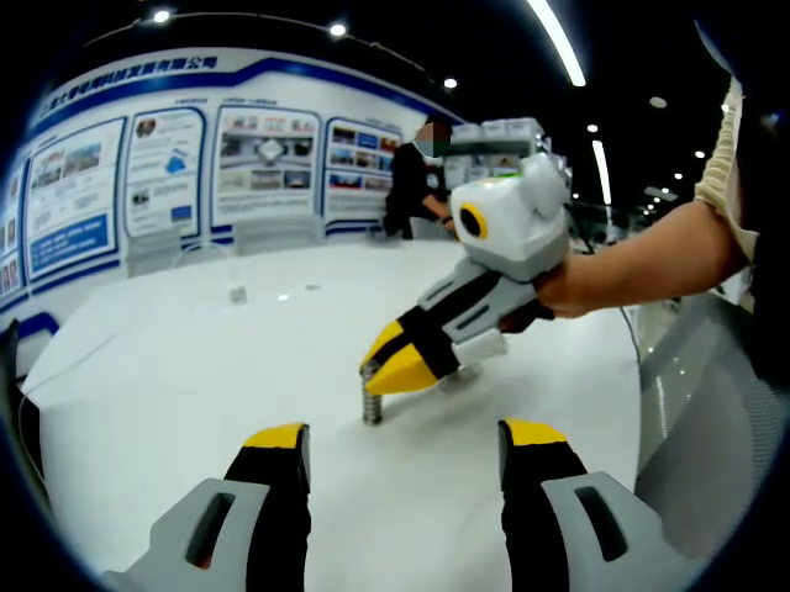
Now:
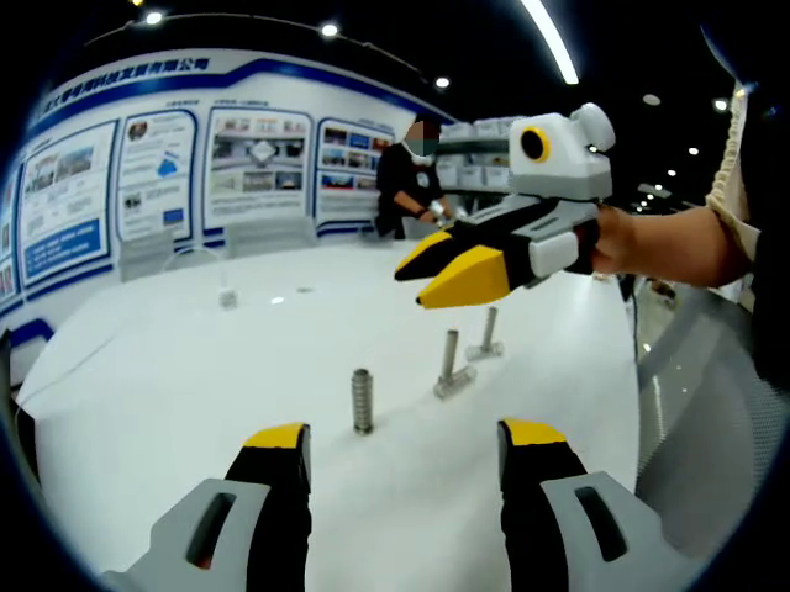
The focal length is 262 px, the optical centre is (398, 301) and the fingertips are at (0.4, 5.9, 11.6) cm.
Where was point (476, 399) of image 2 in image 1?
[481, 395]
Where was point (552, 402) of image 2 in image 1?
[556, 400]
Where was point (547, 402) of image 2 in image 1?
[551, 400]
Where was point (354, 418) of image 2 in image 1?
[363, 409]
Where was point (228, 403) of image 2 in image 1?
[235, 398]
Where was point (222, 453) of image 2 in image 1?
[227, 447]
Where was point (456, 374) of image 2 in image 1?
[462, 370]
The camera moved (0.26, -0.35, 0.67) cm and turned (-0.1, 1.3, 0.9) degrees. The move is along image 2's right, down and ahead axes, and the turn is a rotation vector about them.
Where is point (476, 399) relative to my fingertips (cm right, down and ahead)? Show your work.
In image 1: (481, 395)
Lens distortion: small
Without the rotation = (481, 395) rotated by (0.1, -1.3, -0.9) degrees = (476, 393)
Parallax in y = 393 - 399 = -6 px, too small to triangulate
Depth ~ 23.0 cm
Right of the camera ~ 7.4 cm
Down from the camera ~ 9.4 cm
From the fingertips = (right, down, depth) - fingertips = (7.4, 9.4, 23.0) - (0.4, 5.9, 11.6) = (7.0, 3.5, 11.4) cm
Is that point where the fingertips would close? no
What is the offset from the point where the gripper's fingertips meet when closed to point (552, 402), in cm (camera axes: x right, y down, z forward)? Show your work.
In image 1: (556, 400)
Lens distortion: too large to triangulate
Depth ~ 21.7 cm
Right of the camera ~ 15.4 cm
Down from the camera ~ 10.2 cm
From the fingertips = (right, down, depth) - fingertips = (15.4, 10.2, 21.7) - (0.4, 5.9, 11.6) = (15.0, 4.3, 10.1) cm
Is that point where the fingertips would close? no
